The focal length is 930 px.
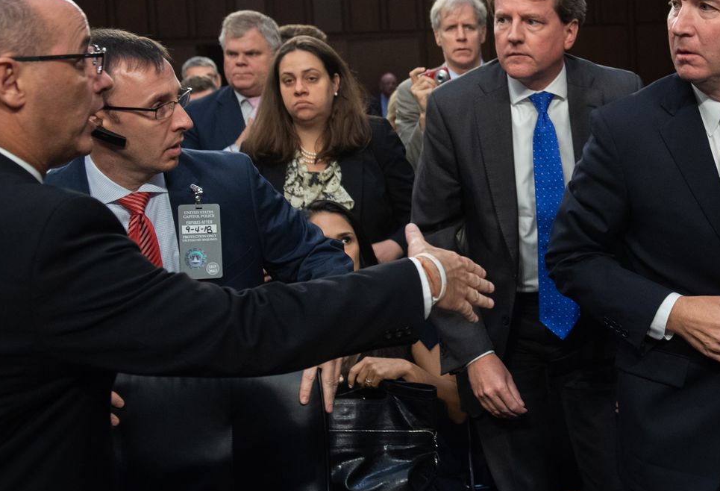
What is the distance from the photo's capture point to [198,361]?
1.32 m

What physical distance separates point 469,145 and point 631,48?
788cm

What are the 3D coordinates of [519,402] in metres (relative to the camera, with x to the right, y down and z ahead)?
(0.39, 0.39, 2.28)

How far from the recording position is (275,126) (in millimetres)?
3360

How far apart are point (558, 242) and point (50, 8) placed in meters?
1.05

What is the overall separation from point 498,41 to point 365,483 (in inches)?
48.1

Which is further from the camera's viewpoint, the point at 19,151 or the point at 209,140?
the point at 209,140

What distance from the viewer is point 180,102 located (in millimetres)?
2412

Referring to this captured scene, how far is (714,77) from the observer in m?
1.71

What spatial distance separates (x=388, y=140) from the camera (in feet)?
11.2

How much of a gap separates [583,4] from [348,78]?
1.10 metres

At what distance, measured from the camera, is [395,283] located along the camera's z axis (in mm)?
1470

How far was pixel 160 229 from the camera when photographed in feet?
7.28

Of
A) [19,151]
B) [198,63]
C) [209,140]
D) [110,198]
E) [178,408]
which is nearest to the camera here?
[19,151]

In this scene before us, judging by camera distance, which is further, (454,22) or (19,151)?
(454,22)

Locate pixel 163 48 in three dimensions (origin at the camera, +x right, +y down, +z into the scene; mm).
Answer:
(-480, -479, 2273)

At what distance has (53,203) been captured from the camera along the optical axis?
4.10 feet

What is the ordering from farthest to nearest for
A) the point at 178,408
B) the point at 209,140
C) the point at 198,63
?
the point at 198,63
the point at 209,140
the point at 178,408

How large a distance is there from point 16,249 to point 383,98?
757cm

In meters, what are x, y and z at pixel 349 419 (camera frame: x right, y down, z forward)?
(-0.03, 0.47, 2.50)

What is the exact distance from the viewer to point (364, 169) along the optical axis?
3.32 m

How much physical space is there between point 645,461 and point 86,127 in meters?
1.18

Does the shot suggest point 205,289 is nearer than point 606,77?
Yes
